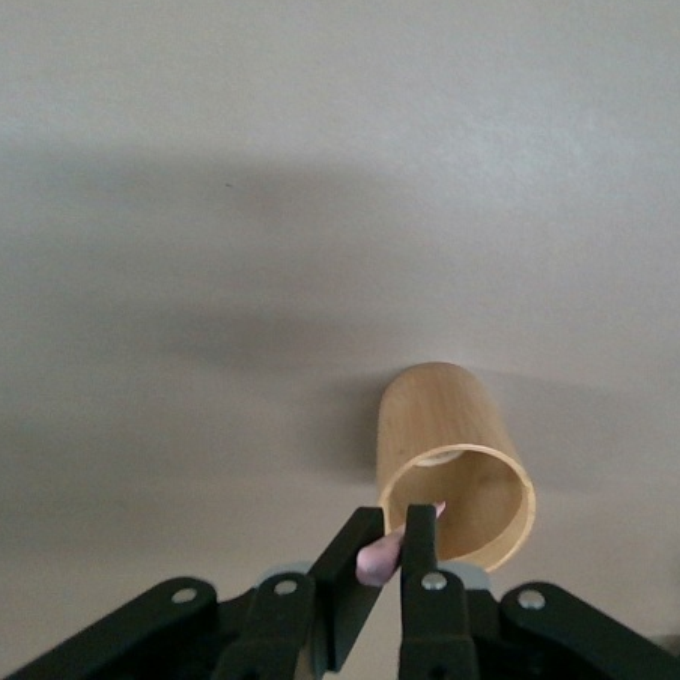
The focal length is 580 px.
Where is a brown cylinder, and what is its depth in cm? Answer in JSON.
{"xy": [449, 465], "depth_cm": 37.2}
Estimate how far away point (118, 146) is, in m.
0.352
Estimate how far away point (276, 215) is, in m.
0.369
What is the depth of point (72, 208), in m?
0.359
